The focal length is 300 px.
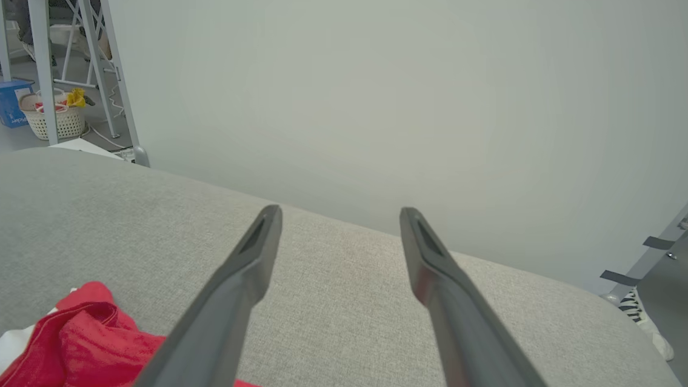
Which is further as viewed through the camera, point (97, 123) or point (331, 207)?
point (97, 123)

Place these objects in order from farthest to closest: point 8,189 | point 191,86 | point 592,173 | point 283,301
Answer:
1. point 191,86
2. point 592,173
3. point 8,189
4. point 283,301

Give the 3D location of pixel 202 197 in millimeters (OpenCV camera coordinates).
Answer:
(-226, 6, 461)

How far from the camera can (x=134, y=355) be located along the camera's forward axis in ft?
0.634

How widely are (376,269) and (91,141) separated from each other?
1641 millimetres

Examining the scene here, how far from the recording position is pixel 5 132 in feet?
4.357

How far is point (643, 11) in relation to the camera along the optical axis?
1.237 feet

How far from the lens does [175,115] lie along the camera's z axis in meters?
0.720

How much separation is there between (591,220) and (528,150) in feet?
0.580

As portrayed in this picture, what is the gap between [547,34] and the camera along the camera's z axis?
0.424 m

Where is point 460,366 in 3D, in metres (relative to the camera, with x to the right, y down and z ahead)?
(0.024, 0.036, 0.063)

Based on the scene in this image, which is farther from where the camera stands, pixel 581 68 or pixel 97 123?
pixel 97 123

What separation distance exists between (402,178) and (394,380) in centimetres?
40.1

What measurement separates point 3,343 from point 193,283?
0.493ft

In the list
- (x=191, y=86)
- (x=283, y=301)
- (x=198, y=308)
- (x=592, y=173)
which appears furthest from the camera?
(x=191, y=86)

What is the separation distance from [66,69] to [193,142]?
2.294 meters

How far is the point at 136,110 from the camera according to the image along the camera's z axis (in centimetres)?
75.9

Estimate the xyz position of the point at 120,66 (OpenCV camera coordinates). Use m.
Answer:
(-0.565, -0.320, 0.700)

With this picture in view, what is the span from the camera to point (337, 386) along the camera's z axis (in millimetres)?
252

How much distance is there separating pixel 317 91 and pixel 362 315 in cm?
42.2

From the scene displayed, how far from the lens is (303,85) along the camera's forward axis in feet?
1.884

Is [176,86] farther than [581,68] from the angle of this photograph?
Yes

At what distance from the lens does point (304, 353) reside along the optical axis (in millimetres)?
271
